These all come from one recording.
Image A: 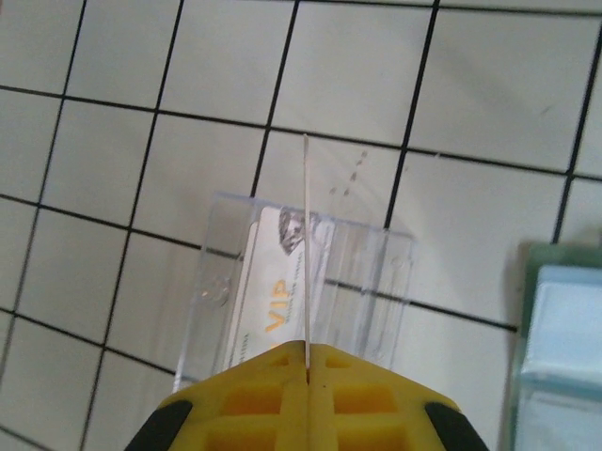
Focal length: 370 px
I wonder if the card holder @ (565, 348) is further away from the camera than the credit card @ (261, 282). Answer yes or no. yes
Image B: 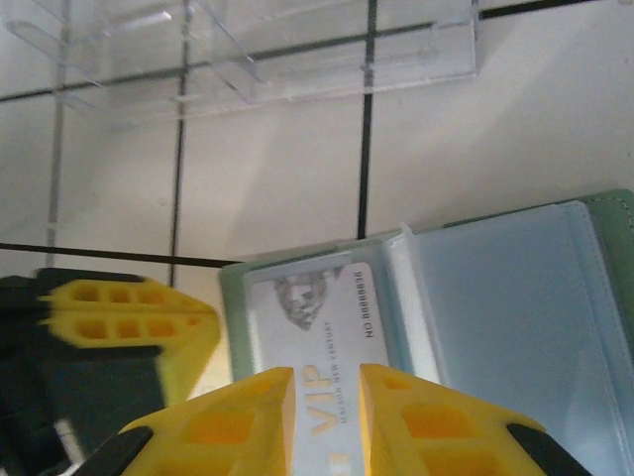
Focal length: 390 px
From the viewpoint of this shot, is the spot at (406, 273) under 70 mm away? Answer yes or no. no
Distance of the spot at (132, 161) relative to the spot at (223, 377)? It's about 127 mm.
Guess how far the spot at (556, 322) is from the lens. Maybe 128 mm.
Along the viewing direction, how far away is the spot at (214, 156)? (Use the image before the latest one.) Around 287 mm.
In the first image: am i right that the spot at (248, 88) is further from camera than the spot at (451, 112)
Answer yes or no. yes
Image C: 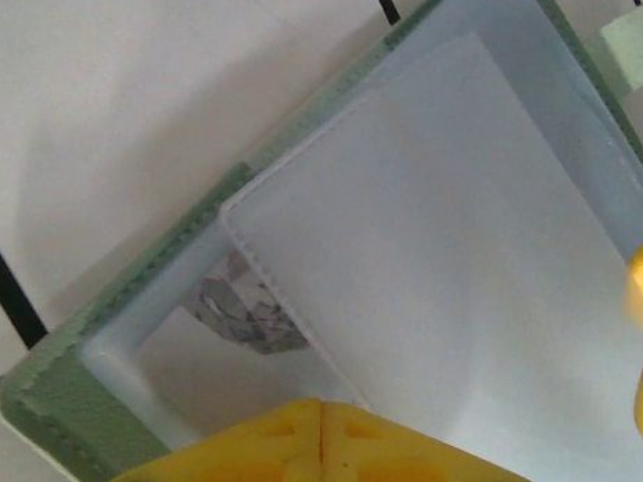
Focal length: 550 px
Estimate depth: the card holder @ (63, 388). It's roughly 87 mm from the lens.
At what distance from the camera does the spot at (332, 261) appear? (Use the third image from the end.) 258 mm, roughly.
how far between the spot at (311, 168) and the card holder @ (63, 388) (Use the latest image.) Around 60 mm, point to point.
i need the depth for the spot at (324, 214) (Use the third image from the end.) I'd say 262 mm.
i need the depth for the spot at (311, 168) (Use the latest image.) Roughly 110 mm from the viewpoint.
